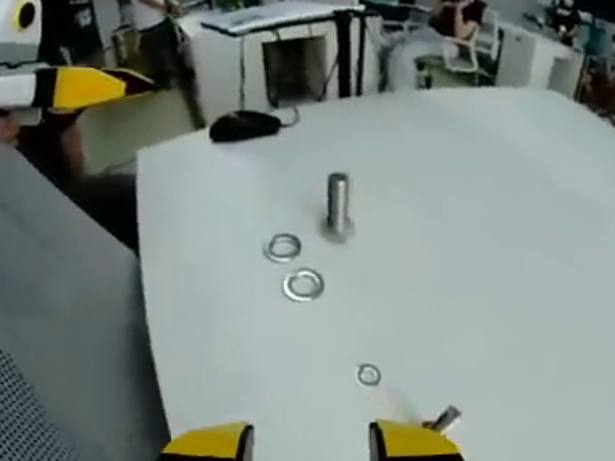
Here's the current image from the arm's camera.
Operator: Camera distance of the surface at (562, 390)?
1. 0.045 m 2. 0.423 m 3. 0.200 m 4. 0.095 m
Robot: 3
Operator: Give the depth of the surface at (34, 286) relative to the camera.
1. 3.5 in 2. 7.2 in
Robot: 2
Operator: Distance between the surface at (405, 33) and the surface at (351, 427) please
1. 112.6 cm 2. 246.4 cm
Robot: 2
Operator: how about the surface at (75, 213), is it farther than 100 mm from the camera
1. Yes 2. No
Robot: 1
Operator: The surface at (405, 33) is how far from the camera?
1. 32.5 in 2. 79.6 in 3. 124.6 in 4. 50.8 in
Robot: 2
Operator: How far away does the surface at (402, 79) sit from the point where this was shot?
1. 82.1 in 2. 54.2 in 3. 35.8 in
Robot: 1
